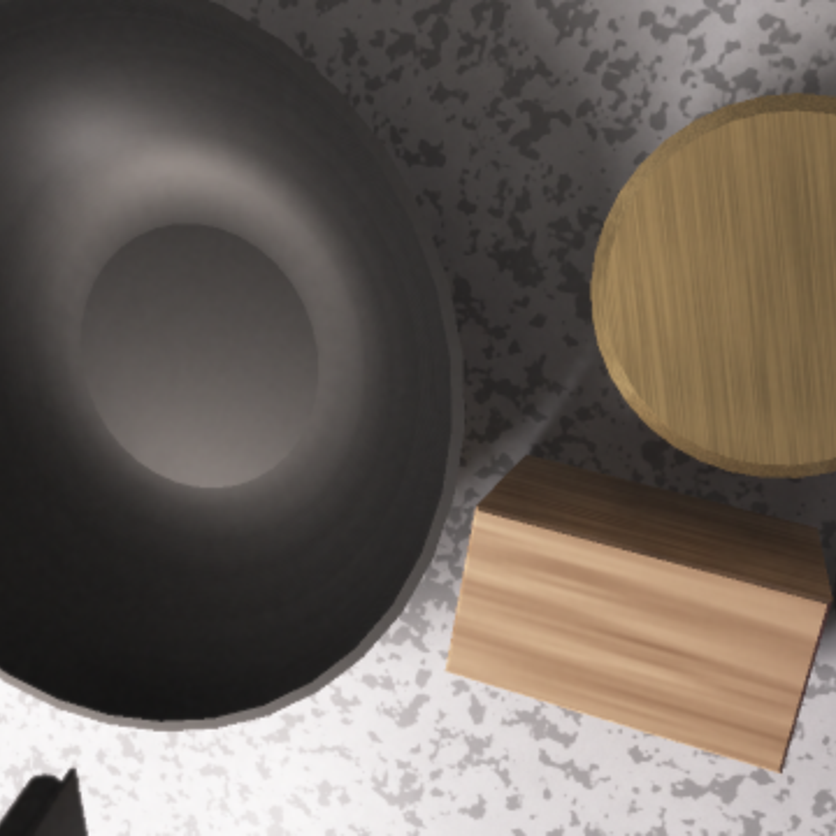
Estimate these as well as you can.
Query: The can at [790, 286] — left of the gripper or not?
Result: no
Query: Please estimate the fingertips' distance from the block at [644, 609]. Answer in cm. No need to be exact. Spell it out.
Result: eleven centimetres
Query: Tell me how far into the scene the can at [790, 286] sits, measured from the camera. Answer in cm. No need to be exact. Spell it out.
Result: twenty-one centimetres
Query: Figure out the three-component gripper-frame offset to the surface at [486, 173]. Answer in cm. No need to be exact. Spell it out.
Result: left one centimetre / up five centimetres / forward eighteen centimetres
